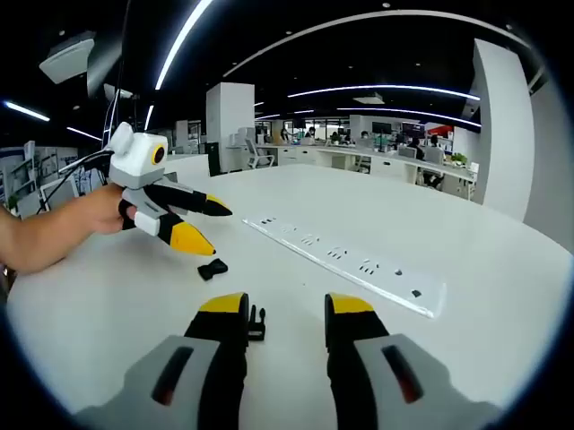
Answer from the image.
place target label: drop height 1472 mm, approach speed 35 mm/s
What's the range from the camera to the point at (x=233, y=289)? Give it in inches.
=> around 6.4 inches
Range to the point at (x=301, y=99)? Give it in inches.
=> around 180.5 inches
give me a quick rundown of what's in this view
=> A white table fills most of the view, with a long white strip with sockets and a couple of small black parts on it. A hand on the left holds a white gripper with yellow and black tips. Behind the table is an open office with desks, chairs, a few people and linear ceiling lights.
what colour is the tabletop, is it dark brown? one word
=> White
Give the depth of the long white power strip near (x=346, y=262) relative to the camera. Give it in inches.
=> around 7.8 inches
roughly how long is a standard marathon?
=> About 42.2 km
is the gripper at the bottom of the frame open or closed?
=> It's open, with a clear gap between the two fingers.
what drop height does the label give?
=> The label gives a drop height of 1472 mm.
